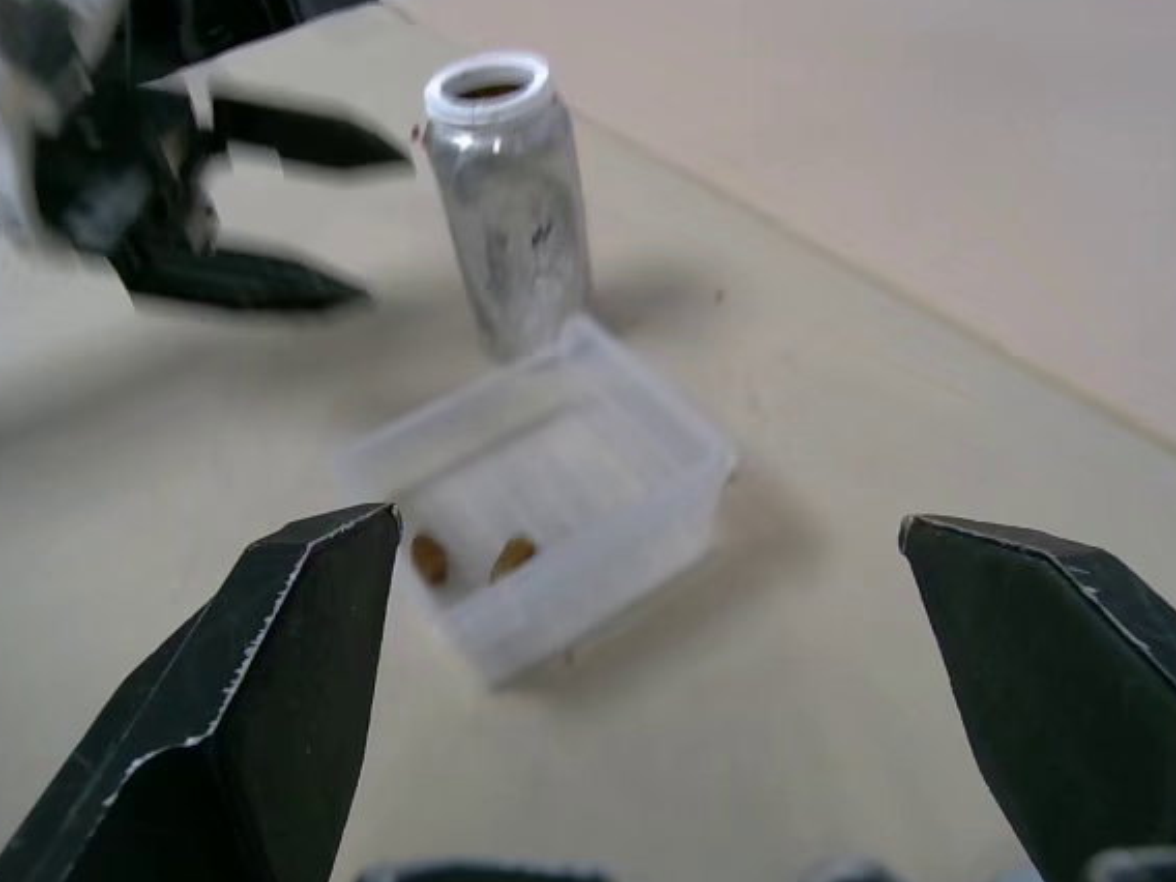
> Hey, how wide's the jar?
0.052 m
> how far away is the jar from the camera in this shot
0.297 m
> What's the distance to the box from the camera position?
0.288 m
